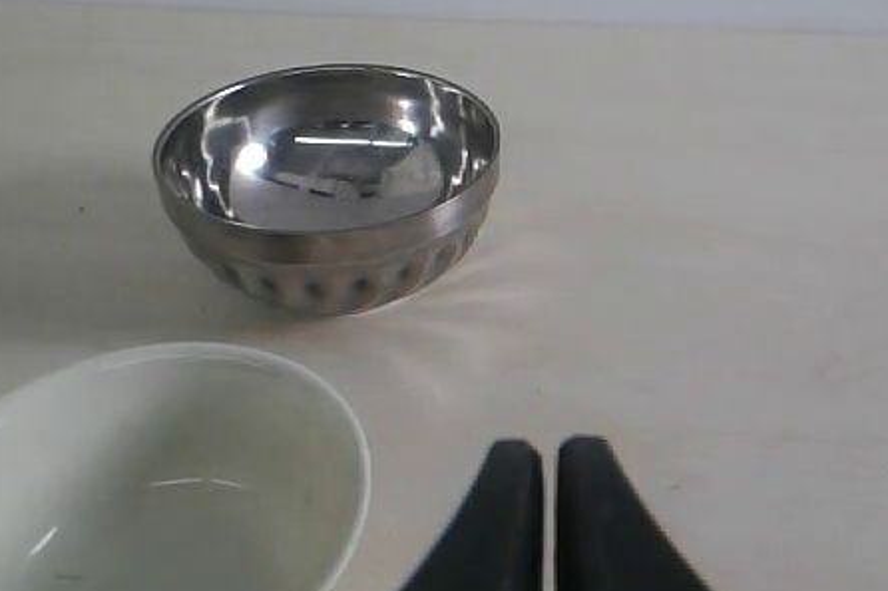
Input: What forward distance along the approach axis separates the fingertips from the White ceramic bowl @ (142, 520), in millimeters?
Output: 163 mm more.
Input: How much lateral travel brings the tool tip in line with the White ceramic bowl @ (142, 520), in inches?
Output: Roughly 5.1 in to the left for the White ceramic bowl @ (142, 520).
